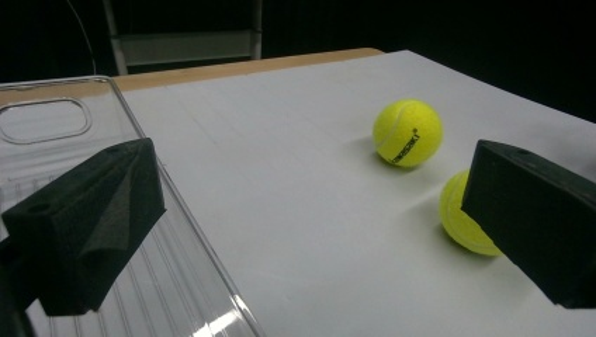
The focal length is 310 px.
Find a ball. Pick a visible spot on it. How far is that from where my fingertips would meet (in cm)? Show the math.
Where the fingertips would meet: at (311, 155), depth ≈ 10.8 cm
Ball: at (408, 128), depth ≈ 28.0 cm
Ahead = object depth − fingertip depth = 28.0 − 10.8 = 17.2 cm
Right of the fingertips ≈ 9.6 cm
Down from the fingertips ≈ -3.2 cm
Distance = √(ahead² + right² + down²) = √(17.2² + 9.6² + (-3.2)²) = 20.0 cm
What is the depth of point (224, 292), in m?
0.188
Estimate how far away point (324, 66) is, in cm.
53.1
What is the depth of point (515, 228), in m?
0.075
